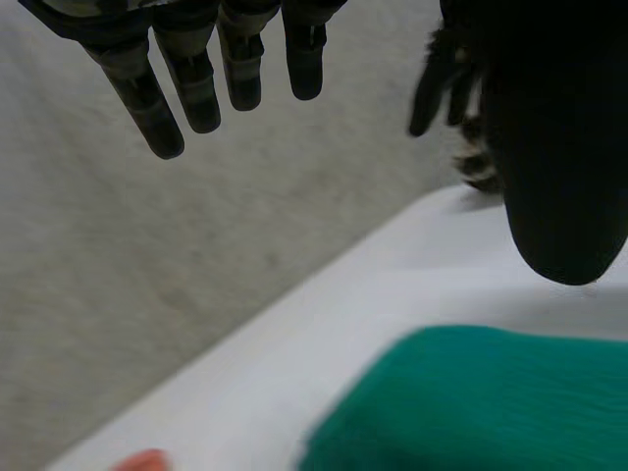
<question>Which is farther out, point (280, 223) or point (178, 372)?
[A] point (178, 372)
[B] point (280, 223)</question>
<answer>B</answer>
<question>What is the depth value of point (287, 191)?
[A] 38.0 centimetres
[B] 75.6 centimetres</question>
<answer>B</answer>
<question>Checking: how far is point (231, 336) from my camera right now?
[A] 32.8 centimetres
[B] 67.2 centimetres</question>
<answer>B</answer>
<question>Would point (163, 316) be more than 100 centimetres from the camera in this shot?
[A] No
[B] Yes</question>
<answer>A</answer>
<question>Is point (107, 424) more remote from the camera than point (204, 190)?
[A] No
[B] Yes</question>
<answer>A</answer>
<question>What is the distance between point (178, 372) and point (280, 223), measured point to point?
[A] 3.2 centimetres
[B] 31.6 centimetres
[C] 14.8 centimetres
[D] 6.9 centimetres</question>
<answer>B</answer>
